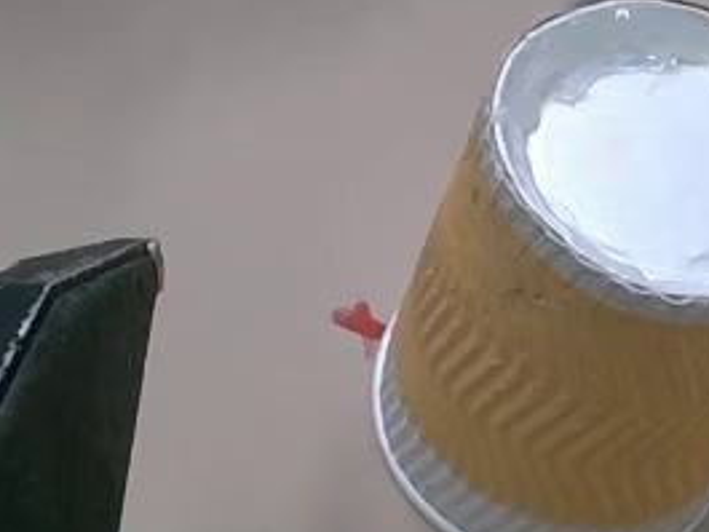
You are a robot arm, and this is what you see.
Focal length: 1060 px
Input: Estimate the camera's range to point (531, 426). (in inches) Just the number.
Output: 6.2
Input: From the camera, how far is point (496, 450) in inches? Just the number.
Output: 6.6
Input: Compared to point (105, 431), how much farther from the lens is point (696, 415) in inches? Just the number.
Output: 2.5
